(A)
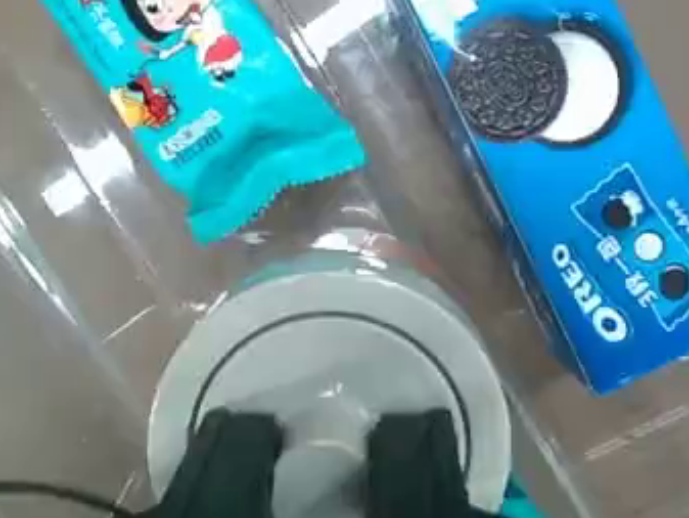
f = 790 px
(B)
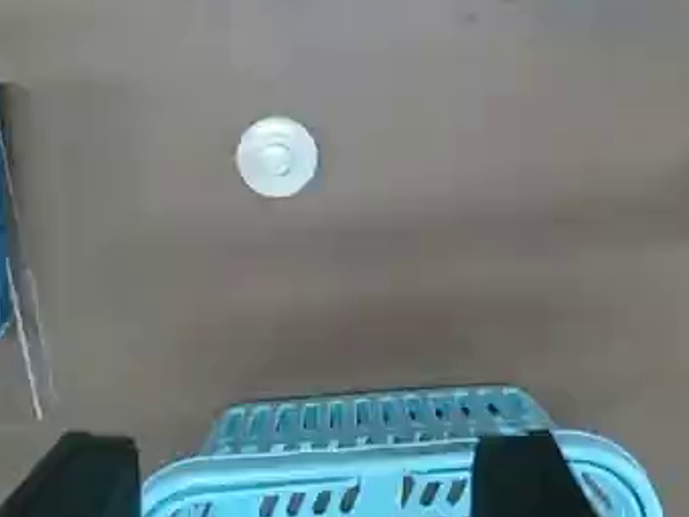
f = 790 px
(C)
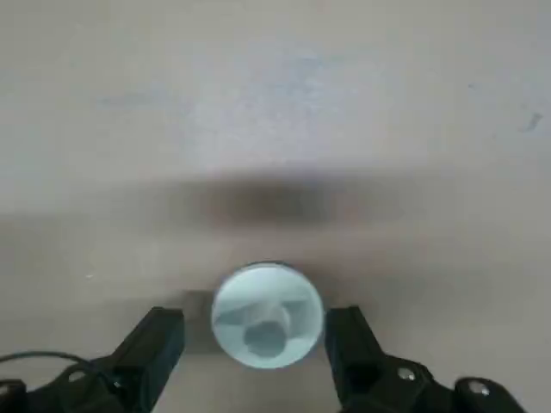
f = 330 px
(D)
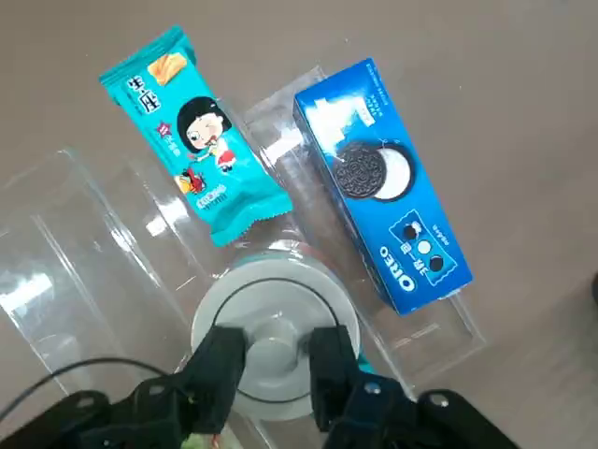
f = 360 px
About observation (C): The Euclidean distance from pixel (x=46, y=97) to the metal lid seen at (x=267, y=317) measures 16.3 cm.
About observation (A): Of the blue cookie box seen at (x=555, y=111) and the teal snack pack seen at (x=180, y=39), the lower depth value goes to the teal snack pack.
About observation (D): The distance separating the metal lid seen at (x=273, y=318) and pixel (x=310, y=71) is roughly 25.1 cm.
